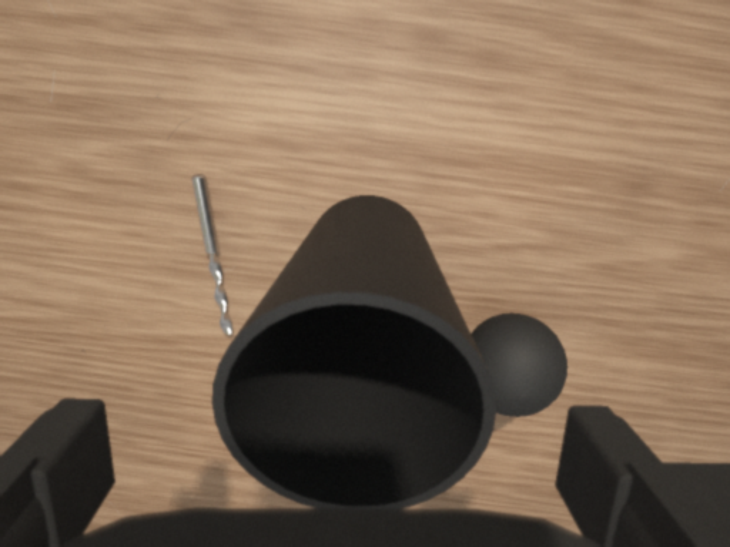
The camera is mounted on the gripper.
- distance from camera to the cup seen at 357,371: 7.4 inches
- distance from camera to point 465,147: 7.9 inches
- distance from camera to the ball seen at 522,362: 7.7 inches
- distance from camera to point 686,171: 7.9 inches
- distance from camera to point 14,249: 9.0 inches
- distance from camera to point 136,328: 9.6 inches
